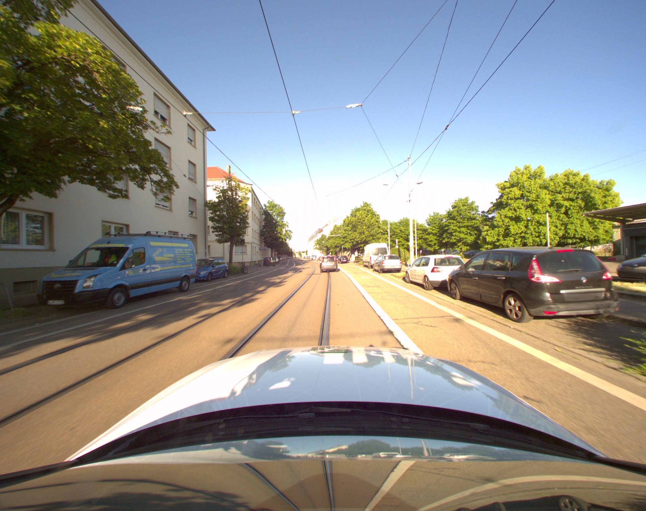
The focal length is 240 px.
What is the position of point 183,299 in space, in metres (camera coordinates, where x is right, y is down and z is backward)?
(-5.78, 1.77, -9.68)

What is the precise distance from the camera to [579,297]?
4693 millimetres

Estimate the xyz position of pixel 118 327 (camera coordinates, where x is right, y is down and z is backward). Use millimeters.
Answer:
(-4887, 1690, -5639)

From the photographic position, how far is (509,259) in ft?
18.7

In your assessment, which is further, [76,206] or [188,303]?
[76,206]

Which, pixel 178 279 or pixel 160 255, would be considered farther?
pixel 178 279

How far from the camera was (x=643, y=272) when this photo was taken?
26.0 ft

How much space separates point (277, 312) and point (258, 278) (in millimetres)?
11500

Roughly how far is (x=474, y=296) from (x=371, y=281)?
6.82 metres

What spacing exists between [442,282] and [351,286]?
4.03 m

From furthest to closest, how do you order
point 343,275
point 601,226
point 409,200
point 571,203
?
1. point 571,203
2. point 601,226
3. point 409,200
4. point 343,275

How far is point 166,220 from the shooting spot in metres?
18.0

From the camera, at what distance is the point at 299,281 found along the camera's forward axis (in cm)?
1473

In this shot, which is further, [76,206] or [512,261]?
[76,206]

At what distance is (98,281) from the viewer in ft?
24.9

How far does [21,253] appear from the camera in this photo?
9465mm

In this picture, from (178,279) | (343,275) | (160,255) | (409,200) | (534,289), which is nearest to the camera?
(534,289)

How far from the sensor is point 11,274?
920 cm

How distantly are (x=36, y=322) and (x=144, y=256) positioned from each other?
3.42m

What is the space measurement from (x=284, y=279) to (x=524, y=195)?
3891cm

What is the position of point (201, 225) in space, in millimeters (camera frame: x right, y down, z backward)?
(-11882, -2638, -22677)

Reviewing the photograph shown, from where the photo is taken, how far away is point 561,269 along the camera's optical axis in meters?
4.86

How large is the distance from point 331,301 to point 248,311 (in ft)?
8.72
